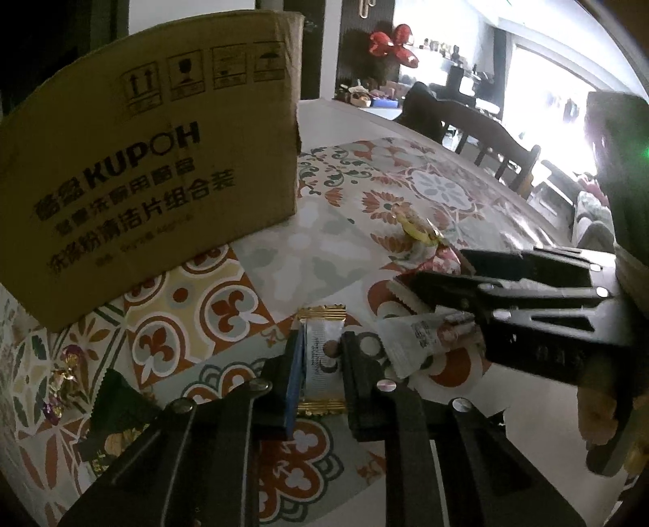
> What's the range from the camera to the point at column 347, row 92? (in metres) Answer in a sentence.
The camera is separated from the point at column 347, row 92 by 1.798 metres.
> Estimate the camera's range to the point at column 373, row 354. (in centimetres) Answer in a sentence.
The point at column 373, row 354 appears at a camera distance of 12.5 centimetres.
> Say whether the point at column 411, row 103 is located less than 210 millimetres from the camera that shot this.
No
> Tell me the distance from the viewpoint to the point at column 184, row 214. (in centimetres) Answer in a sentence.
Relative to the camera, the point at column 184, row 214 sits at a depth of 12.9 centimetres.
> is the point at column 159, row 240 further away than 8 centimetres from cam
Yes
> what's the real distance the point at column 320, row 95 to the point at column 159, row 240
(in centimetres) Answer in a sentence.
The real-world distance between the point at column 320, row 95 and the point at column 159, row 240 is approximately 273.0 centimetres.
